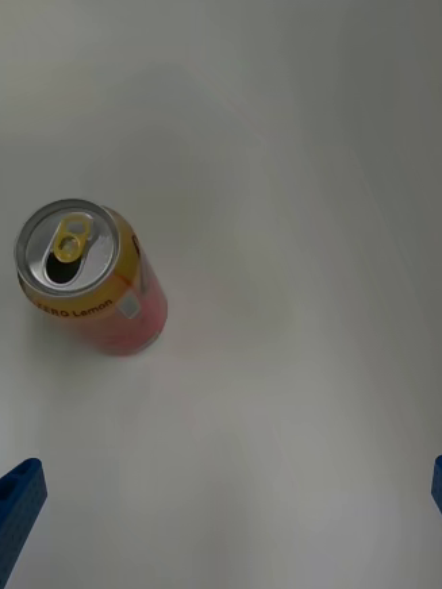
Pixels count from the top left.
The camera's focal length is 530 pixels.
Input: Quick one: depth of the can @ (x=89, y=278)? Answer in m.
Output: 0.268 meters
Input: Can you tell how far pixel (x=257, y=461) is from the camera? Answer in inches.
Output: 13.9 inches
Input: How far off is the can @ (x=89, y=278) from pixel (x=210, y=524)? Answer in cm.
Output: 18.5 centimeters
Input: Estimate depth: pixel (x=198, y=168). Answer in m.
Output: 0.426 meters
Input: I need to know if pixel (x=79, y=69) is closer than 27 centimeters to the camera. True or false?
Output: False
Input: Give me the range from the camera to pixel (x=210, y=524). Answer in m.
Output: 0.342 meters
